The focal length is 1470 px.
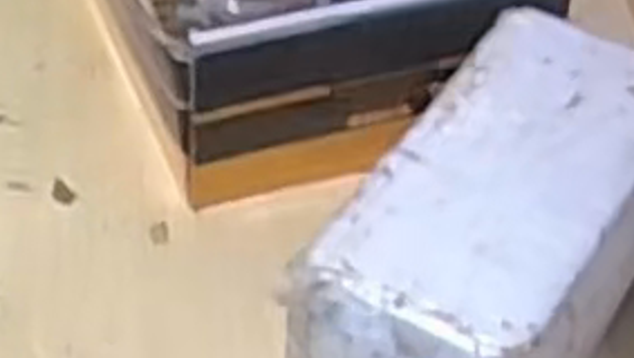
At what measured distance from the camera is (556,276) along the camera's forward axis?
22.87 inches

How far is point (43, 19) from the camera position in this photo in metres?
0.846

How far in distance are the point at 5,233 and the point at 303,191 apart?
0.153 metres

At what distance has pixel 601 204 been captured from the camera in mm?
613

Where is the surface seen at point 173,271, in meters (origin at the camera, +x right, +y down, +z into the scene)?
(-0.070, 0.045, 0.712)

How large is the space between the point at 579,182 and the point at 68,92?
1.014 ft

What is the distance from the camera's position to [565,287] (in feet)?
1.899

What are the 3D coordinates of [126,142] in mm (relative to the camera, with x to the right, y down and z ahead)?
(-101, -20, 778)

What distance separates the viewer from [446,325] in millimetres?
559

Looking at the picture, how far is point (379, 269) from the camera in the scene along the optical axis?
22.77 inches

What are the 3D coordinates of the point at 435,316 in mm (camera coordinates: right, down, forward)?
(45, 52, 562)

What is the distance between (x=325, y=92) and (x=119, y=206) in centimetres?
12.2

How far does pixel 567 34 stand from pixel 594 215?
0.130 metres

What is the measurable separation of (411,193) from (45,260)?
200mm

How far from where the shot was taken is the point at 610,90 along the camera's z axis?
0.673 m

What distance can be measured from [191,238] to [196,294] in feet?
0.131

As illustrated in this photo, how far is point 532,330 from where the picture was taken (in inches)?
22.14

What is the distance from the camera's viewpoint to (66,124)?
78.4cm
